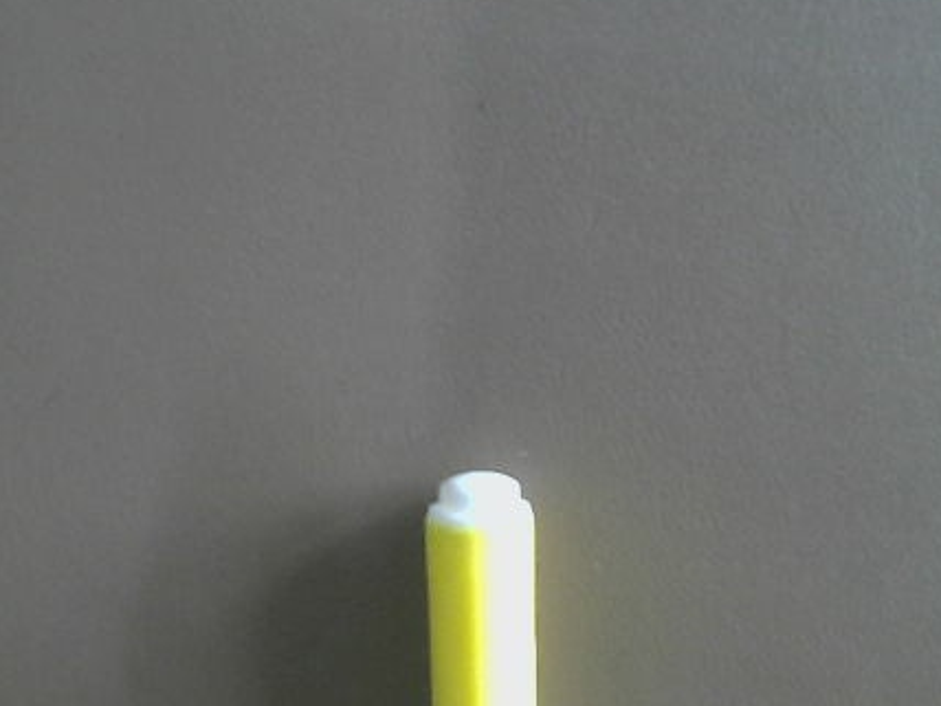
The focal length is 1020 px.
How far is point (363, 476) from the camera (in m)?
0.161
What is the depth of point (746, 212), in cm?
15.6
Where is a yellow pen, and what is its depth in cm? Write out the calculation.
Position in the image: (482, 517)
Edges: (434, 703), (535, 702)
Size in the image = sqrt((535 - 434)^2 + (703 - 702)^2) = 101 px
Actual size ≈ 1.5 cm
Depth = focal length * actual size / size in the image = 1020 * 1.5 / 101 = 15.1 cm
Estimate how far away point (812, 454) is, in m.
0.158
